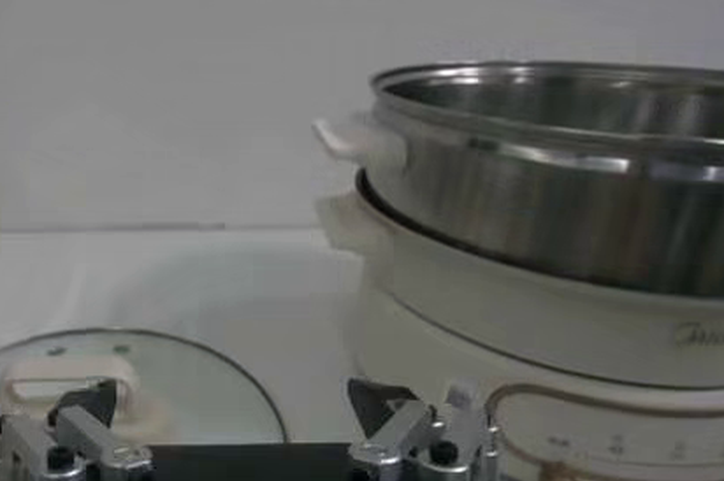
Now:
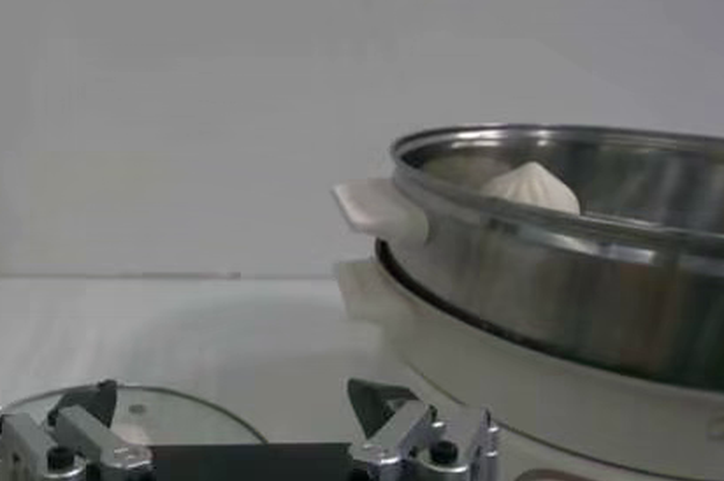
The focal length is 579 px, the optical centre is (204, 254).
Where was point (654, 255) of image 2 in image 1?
[628, 164]
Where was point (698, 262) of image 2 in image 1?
[670, 168]
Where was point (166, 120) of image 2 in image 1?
[146, 67]
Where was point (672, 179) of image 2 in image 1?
[647, 111]
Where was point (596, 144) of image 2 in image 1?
[572, 79]
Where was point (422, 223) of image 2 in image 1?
[401, 147]
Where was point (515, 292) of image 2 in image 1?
[492, 209]
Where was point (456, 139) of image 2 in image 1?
[434, 76]
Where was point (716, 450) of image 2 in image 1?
[680, 355]
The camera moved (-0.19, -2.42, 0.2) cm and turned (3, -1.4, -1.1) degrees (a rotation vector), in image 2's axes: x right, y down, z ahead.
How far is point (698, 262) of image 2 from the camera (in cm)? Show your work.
In image 1: (670, 168)
Lens distortion: too large to triangulate
Estimated depth ≈ 24.5 cm
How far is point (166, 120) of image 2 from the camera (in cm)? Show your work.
In image 1: (146, 67)
Lens distortion: small
Corrected for the turn = (146, 67) rotated by (-3, 1.4, 1.1) degrees = (164, 99)
Shift in y = 99 − 120 = -21 px
Pixels from centre = 99 − 254 = -155 px
Depth = (focal length × move down − pixels from centre × move ahead) ÷ shift = (579 × (-2.42) − (-155) × 0.2) ÷ (-21) = (-1401.18 − (-31)) ÷ (-21) = -1370.18 ÷ (-21) = 65.2 cm
